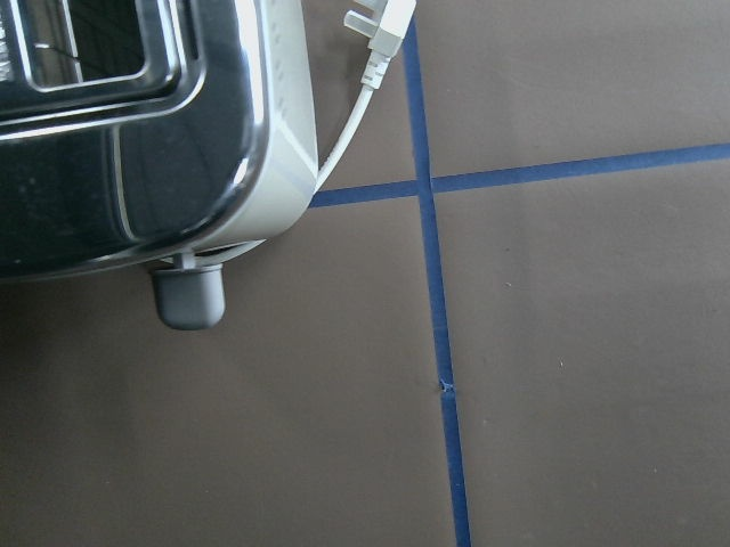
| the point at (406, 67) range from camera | 33.3 centimeters |
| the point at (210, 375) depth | 35.5 centimeters |
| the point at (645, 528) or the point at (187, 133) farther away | the point at (645, 528) |
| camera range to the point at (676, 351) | 34.9 centimeters |
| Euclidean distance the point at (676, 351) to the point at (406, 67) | 25.5 centimeters |
